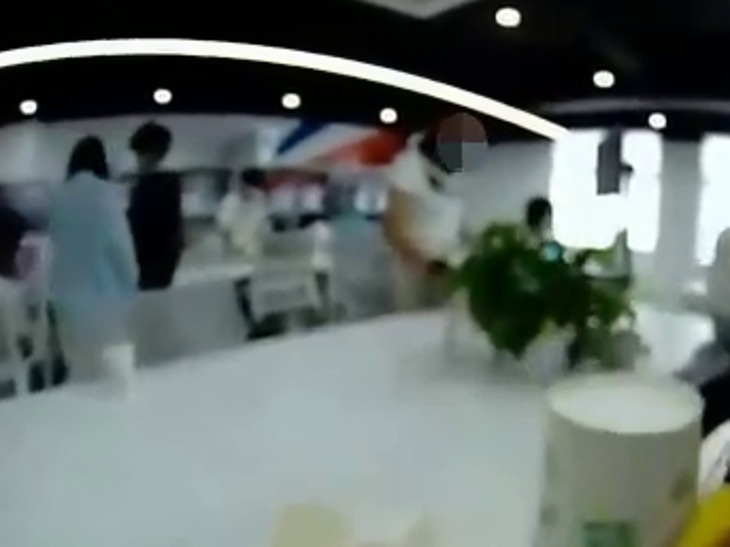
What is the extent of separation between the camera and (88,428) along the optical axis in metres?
0.66

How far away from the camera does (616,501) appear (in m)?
0.11

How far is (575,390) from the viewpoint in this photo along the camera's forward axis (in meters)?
0.15

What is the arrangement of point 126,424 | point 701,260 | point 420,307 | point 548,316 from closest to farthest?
point 126,424, point 548,316, point 420,307, point 701,260

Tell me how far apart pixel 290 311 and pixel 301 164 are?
9.998 ft

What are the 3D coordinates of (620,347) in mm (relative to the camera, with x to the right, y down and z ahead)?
(515, 133, 810)

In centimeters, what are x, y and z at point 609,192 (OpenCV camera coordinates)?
(122.7, -47.3, 209.0)

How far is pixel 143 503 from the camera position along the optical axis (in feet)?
1.48

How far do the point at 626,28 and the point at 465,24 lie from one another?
141.5 cm

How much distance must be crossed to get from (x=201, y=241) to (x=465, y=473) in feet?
16.10

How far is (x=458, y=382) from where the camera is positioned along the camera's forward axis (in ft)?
2.82

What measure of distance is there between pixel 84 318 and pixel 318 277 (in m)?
2.27

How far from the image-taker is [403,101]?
20.739ft

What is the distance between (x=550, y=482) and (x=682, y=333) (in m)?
1.58

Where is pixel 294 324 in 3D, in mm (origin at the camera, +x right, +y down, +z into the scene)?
(-496, 349, 3183)

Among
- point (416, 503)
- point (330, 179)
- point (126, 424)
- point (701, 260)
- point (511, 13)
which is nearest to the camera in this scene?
point (416, 503)

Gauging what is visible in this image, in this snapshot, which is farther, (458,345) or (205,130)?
(205,130)

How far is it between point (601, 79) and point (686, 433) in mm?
5288

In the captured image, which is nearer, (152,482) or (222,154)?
(152,482)

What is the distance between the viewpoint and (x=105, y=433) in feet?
2.10

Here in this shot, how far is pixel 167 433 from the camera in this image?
648 millimetres

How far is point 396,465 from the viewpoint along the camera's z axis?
1.809ft
